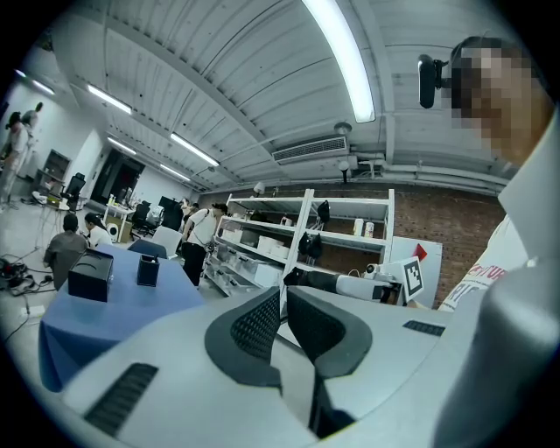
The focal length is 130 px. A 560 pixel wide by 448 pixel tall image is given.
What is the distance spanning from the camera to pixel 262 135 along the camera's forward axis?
2.027 m

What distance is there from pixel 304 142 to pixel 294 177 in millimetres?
733

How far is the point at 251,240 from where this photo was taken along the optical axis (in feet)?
7.085

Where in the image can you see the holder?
[147,270]

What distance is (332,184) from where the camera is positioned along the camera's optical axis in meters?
2.283

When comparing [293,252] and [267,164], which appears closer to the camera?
[293,252]

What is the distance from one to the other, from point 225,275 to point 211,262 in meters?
0.512

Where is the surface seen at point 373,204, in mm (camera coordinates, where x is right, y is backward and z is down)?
(982, -1228, -195)

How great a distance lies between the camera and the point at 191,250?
5.794 ft

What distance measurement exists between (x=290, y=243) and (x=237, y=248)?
0.973 meters

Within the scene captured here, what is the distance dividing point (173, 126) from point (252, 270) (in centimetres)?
341.4

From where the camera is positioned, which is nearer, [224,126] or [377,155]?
[377,155]

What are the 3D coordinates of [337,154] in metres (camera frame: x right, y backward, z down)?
(0.833, -1.730, -1.005)

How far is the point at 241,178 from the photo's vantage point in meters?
4.068

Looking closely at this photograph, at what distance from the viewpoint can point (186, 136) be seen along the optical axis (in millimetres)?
2427

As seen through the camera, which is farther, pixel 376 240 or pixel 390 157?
pixel 390 157

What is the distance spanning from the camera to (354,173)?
1.985 m

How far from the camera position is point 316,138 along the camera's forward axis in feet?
6.132
